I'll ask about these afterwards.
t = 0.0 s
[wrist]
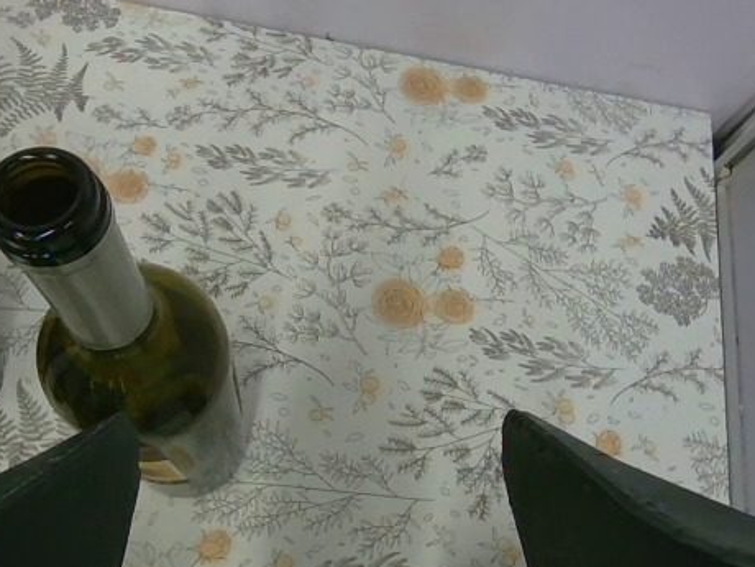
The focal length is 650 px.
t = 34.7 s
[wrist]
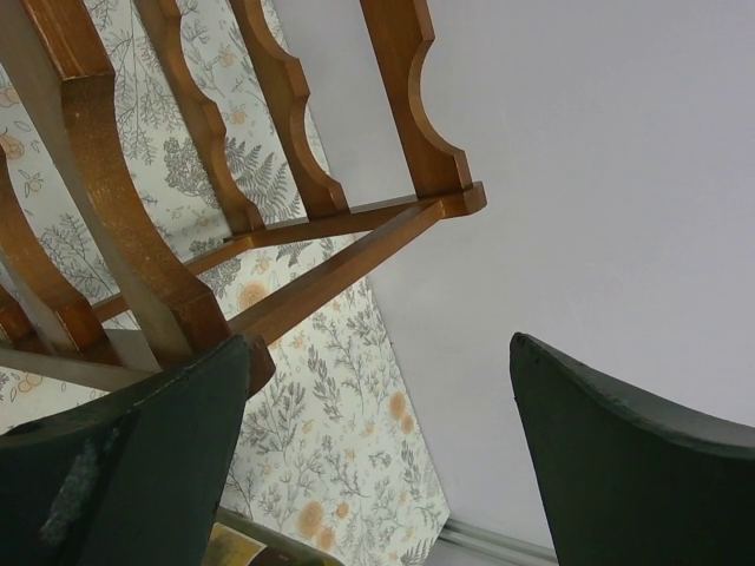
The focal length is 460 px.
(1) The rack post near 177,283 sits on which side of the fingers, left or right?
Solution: The rack post near 177,283? left.
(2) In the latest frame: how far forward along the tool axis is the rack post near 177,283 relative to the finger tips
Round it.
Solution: About 2 centimeters along the axis.
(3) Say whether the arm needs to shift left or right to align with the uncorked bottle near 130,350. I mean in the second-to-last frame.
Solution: The answer is left.
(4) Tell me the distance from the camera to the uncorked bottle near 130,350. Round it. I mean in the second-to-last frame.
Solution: Looks like 21 centimeters.
